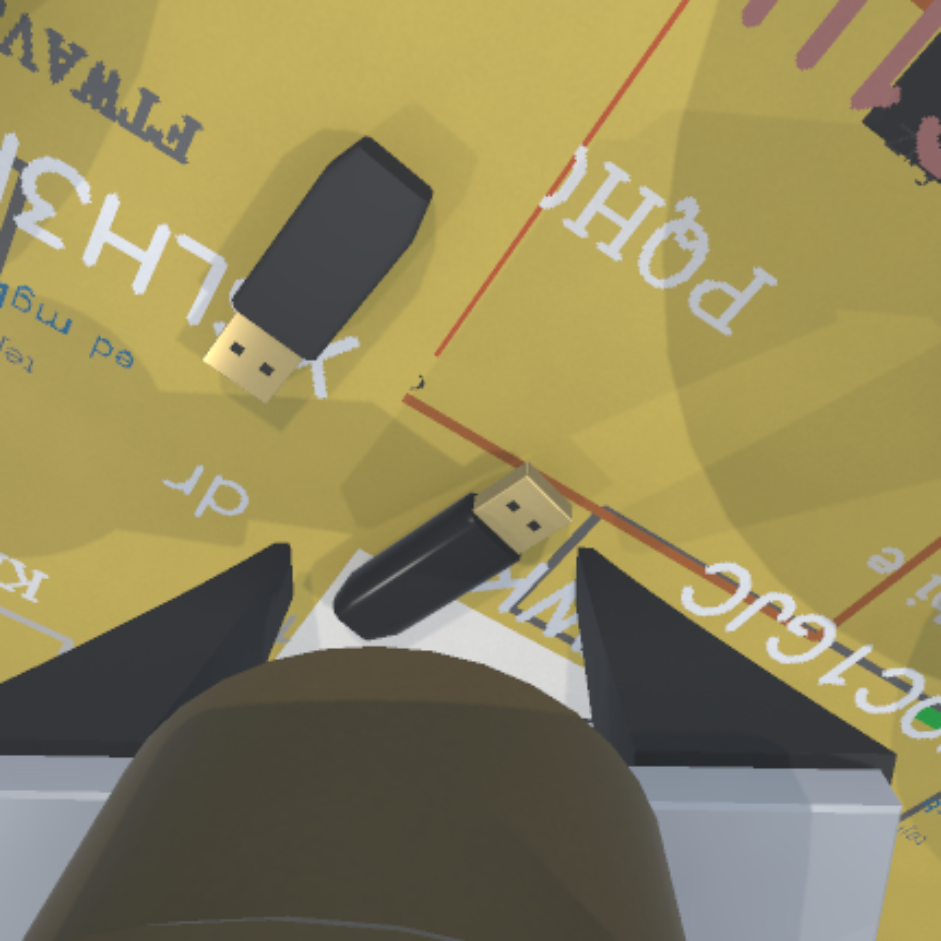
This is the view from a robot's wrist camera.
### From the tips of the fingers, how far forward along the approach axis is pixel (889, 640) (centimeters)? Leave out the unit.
0.7

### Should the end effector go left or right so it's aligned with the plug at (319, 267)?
left

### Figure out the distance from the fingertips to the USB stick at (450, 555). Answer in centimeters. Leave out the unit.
0.5

